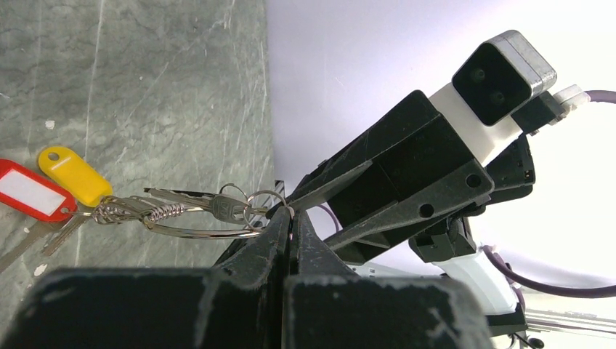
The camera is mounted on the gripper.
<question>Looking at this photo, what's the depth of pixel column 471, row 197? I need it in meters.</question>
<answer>It's 0.177 m away.</answer>
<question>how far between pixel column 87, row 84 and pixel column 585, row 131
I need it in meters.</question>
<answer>0.801 m or so.</answer>
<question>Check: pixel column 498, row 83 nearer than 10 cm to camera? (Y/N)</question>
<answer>N</answer>
